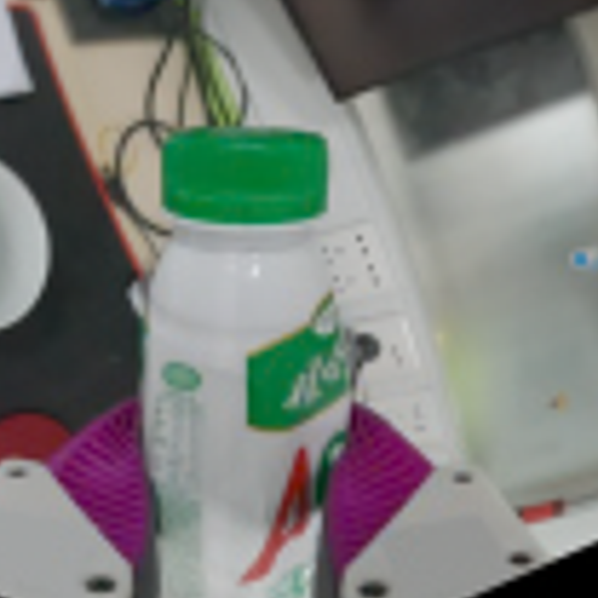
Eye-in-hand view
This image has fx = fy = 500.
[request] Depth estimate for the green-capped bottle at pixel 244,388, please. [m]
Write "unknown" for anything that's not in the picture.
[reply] about 0.097 metres
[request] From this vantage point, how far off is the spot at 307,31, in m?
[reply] about 0.426 metres
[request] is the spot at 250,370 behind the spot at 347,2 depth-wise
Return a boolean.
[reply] false
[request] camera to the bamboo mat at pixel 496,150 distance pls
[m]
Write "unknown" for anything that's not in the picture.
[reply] unknown
